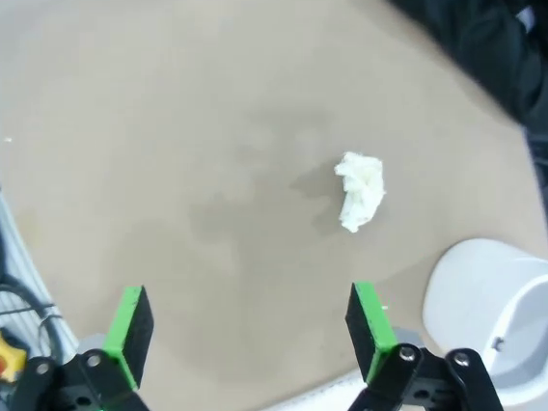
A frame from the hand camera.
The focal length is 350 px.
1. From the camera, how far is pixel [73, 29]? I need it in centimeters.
It's 31.8 cm away.
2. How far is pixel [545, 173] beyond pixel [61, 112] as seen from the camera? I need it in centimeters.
It's 74.7 cm deeper.
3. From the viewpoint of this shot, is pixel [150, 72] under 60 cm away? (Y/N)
Y
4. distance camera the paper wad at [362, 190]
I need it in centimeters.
Maybe 34.2 cm.
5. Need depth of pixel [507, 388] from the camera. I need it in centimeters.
Roughly 25.2 cm from the viewpoint.
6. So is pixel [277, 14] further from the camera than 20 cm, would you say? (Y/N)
Y
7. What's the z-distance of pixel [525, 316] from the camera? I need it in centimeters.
Depth: 30.1 cm.
